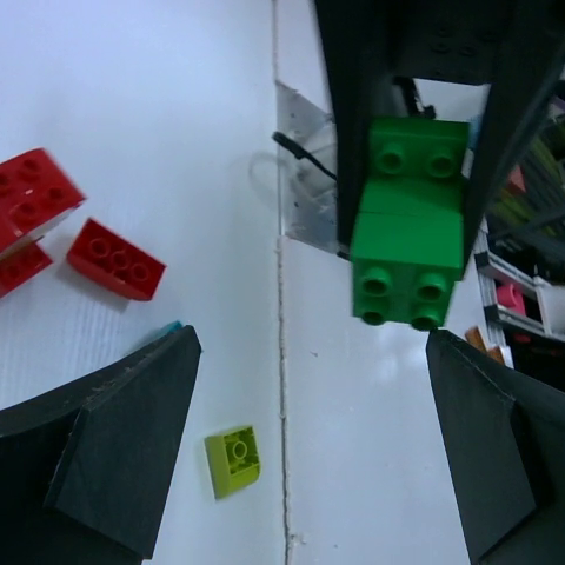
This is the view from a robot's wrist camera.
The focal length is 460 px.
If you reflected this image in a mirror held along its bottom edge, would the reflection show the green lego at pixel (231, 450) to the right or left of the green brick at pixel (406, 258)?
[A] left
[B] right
A

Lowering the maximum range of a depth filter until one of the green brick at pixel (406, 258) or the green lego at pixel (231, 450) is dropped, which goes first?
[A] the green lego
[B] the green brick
A

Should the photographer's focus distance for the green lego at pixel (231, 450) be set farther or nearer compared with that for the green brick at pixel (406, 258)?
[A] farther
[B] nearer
A

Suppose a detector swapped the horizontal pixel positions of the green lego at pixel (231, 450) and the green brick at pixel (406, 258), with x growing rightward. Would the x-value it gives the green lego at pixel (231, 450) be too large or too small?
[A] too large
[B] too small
A

